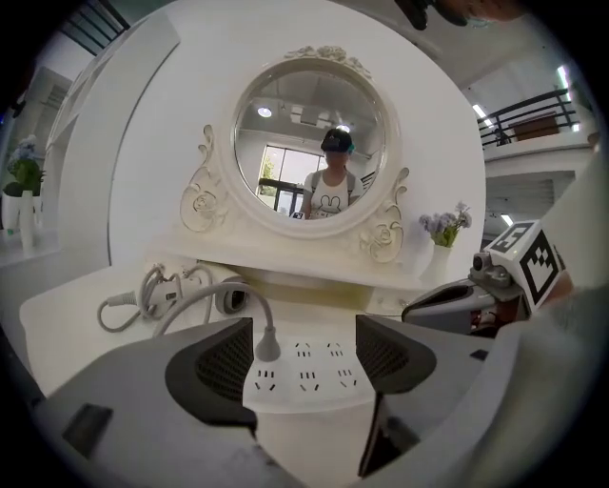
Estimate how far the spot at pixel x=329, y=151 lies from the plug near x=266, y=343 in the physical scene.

about 0.473 m

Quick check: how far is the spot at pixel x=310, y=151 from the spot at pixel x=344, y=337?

about 0.472 m

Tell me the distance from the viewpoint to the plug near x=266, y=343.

about 0.135 m

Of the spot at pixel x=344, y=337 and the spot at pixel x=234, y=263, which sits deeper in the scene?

the spot at pixel x=234, y=263

